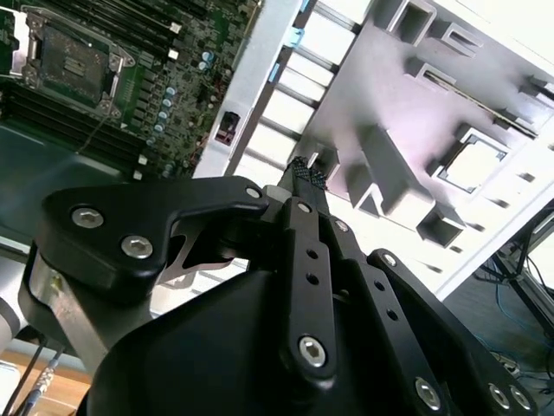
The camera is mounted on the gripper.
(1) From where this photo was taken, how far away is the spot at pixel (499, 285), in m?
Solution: 1.562 meters.
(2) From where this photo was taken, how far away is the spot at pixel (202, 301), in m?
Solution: 0.072 meters.
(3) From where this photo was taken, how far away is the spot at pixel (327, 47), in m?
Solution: 0.328 meters.
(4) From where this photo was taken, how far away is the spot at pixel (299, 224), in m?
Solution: 0.108 meters.
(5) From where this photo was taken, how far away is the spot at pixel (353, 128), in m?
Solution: 0.364 meters.
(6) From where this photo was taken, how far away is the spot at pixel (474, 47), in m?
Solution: 0.305 meters.
